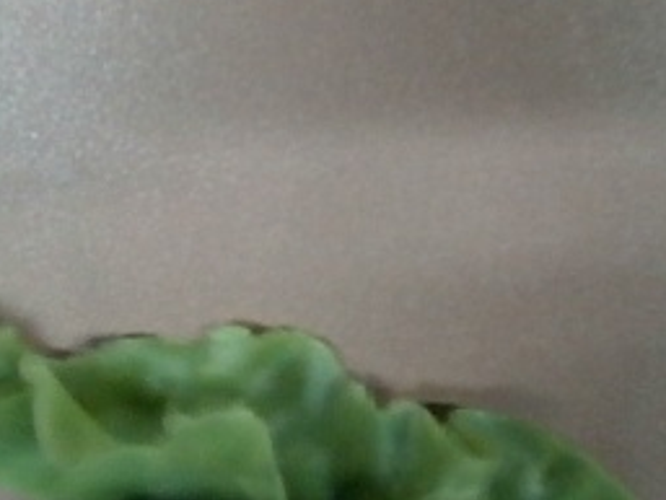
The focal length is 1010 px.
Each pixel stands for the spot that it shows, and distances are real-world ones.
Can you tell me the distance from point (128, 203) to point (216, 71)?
0.023m

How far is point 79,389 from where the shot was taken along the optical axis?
0.143 metres

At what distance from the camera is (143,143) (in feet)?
0.467

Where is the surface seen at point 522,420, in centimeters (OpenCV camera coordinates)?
(2.8, 2.5, 14.8)

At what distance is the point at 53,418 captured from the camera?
138mm

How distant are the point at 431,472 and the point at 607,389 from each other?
3.1cm

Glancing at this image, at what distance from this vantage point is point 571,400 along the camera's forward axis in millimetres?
149

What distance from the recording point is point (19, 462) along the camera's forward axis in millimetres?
143

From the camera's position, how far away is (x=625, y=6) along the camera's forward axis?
136 millimetres

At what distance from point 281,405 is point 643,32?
7.2cm

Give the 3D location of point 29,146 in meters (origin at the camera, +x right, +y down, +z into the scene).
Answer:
(-0.043, -0.015, 0.143)

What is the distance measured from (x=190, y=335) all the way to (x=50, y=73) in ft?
0.139

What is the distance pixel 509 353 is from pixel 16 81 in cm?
8.1

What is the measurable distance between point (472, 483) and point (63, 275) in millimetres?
65

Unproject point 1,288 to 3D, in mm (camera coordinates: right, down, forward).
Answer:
(-49, 6, 148)

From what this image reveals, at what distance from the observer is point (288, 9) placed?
0.138m

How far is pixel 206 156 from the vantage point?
143mm

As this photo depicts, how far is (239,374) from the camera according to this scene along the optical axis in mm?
142
